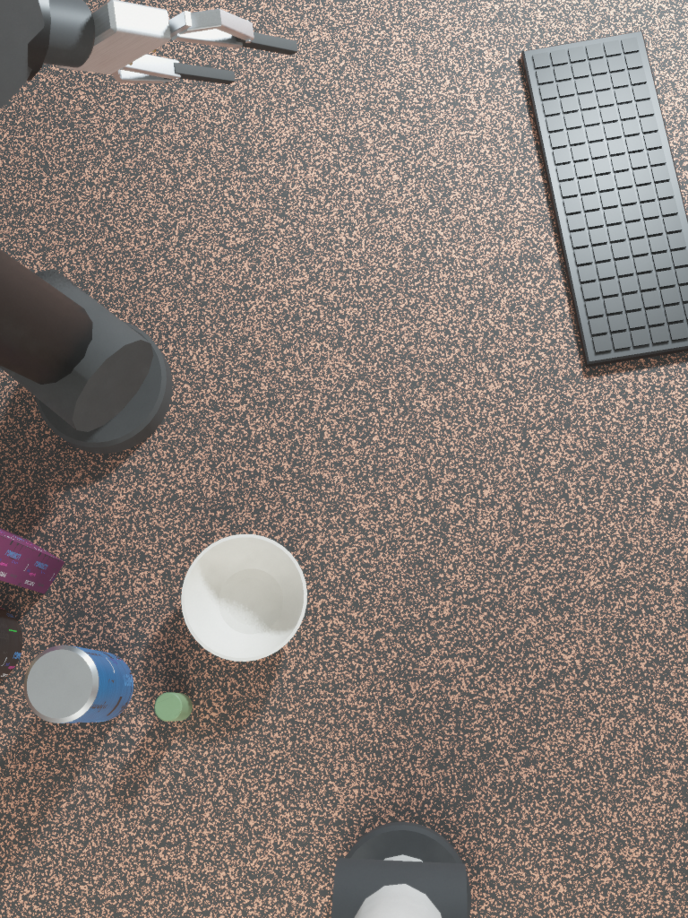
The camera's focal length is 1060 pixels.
The bowl at x=244, y=597 has a depth from the camera of 103.8 centimeters.
In camera coordinates, the spot at pixel x=157, y=324 has a depth of 111.5 centimeters.
The depth at the cylinder at x=173, y=706 is 97.6 centimeters.
Seen from the camera, the spot at pixel x=652, y=113 lies at a depth of 111.1 centimeters.
Depth comparison of the spot at pixel x=604, y=253 and the can at x=77, y=685: the farther is the spot at pixel x=604, y=253.
The estimated depth of the spot at pixel x=304, y=12 from the camera is 118.8 centimeters.
The keyboard at x=613, y=195 has a depth from the camera of 109.3 centimeters.
